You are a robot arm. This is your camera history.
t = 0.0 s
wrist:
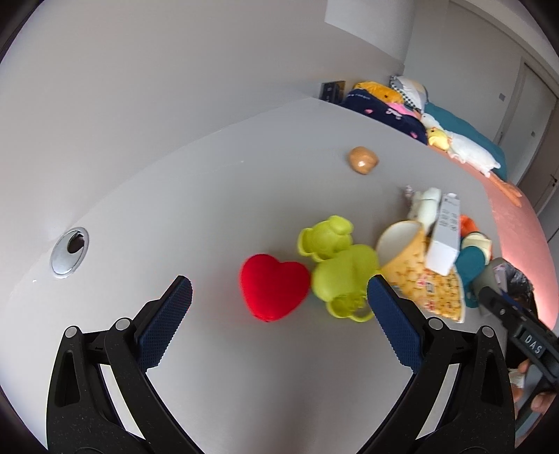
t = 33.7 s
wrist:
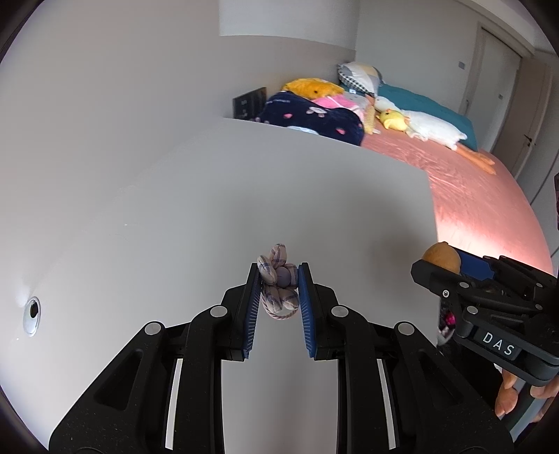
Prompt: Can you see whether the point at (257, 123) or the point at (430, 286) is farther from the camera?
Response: The point at (257, 123)

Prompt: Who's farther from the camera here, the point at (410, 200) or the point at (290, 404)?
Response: The point at (410, 200)

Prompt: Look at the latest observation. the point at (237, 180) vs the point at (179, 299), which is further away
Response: The point at (237, 180)

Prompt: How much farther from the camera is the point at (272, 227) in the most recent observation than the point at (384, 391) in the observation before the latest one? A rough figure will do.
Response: 15 cm

